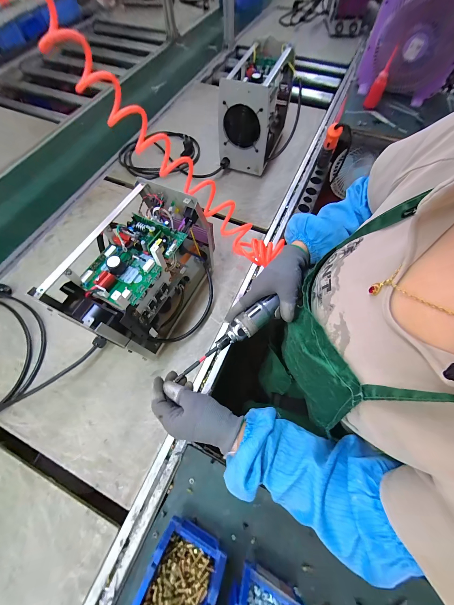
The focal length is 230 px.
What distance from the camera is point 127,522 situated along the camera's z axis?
0.399 meters

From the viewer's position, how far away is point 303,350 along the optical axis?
272 millimetres

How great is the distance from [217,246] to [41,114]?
45.15 inches

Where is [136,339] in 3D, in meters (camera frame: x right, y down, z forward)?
(-0.197, 0.080, 0.492)

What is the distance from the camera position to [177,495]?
401 millimetres

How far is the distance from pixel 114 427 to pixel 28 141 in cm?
140.6

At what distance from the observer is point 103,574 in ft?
1.232

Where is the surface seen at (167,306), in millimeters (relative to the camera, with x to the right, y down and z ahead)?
(-143, 9, 542)

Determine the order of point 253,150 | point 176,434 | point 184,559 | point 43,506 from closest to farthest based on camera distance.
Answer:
point 176,434, point 184,559, point 43,506, point 253,150

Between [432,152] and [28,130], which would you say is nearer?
[432,152]

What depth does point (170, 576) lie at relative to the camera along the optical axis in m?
0.328

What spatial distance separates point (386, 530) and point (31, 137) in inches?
67.47

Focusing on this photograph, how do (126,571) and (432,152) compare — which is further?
(126,571)

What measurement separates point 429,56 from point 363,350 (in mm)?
1184

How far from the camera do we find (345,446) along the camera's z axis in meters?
0.281

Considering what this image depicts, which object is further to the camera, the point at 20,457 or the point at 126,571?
the point at 20,457

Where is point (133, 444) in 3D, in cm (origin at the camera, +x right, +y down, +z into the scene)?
(-18.8, 28.7, 45.4)

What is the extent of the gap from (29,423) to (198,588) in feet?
1.402

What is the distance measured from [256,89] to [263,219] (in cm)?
30.9

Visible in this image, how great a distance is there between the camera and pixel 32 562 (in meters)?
0.377

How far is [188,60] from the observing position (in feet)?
3.673

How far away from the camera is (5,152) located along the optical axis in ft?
3.462

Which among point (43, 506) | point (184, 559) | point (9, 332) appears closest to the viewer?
point (184, 559)
